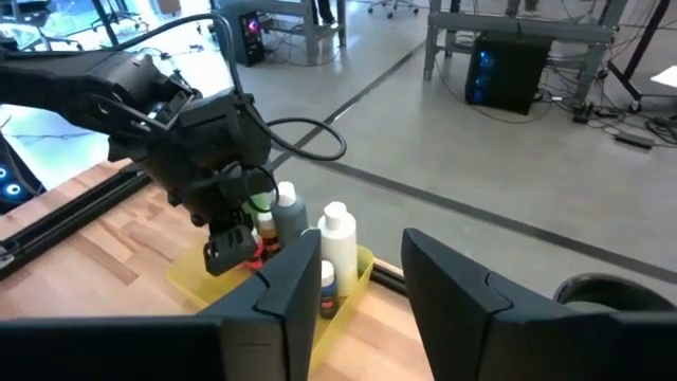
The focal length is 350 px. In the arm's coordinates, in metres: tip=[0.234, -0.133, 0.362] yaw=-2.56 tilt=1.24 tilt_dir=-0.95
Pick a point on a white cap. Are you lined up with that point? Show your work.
White cap: pixel (288, 197)
Spot straight below the gripper: below the picture
Error right in the picture ≈ -0.102 m
Error up in the picture ≈ 0.276 m
Picture right, in the arm's axes = (cos(yaw), sin(yaw)) = (cos(-2.56), sin(-2.56)) = (-0.836, -0.549)
Picture up, in the arm's axes = (-sin(yaw), cos(yaw)) = (0.549, -0.836)
Move = error right × picture right + error up × picture up = -0.102 × (-0.836, -0.549) + 0.276 × (0.549, -0.836) = (0.237, -0.175) m
New position = tip + move = (0.234, -0.133) + (0.237, -0.175) = (0.471, -0.308) m
Distance to move = √(0.237² + (-0.175)²) = 0.295 m
Lined up (within 0.02 m)? 0.295 ≥ 0.02, so no
